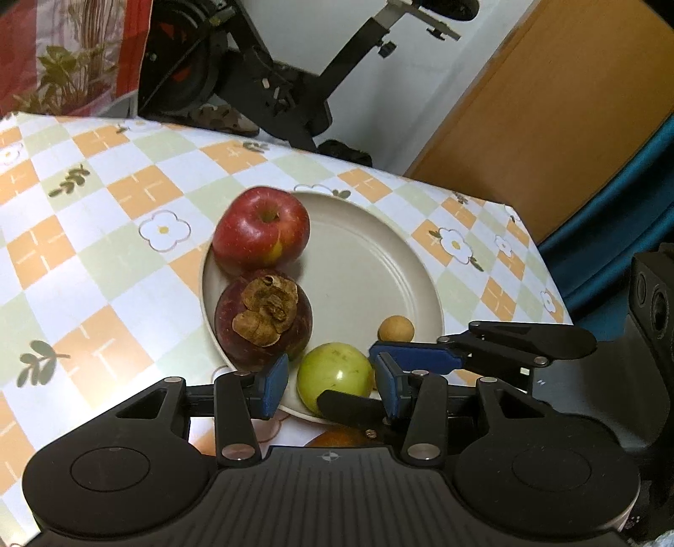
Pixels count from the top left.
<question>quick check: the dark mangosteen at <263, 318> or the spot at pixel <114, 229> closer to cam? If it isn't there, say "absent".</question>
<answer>the dark mangosteen at <263, 318></answer>
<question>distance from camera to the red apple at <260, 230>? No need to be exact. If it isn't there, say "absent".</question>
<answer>0.17 m</answer>
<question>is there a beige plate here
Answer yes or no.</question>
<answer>yes</answer>
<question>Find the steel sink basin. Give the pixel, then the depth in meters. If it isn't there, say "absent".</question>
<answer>absent</answer>
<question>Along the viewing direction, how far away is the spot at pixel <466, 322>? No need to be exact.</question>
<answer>0.28 m</answer>
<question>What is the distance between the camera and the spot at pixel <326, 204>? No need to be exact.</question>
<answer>0.26 m</answer>
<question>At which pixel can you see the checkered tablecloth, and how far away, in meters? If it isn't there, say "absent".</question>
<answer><84, 235>, 0.17 m</answer>
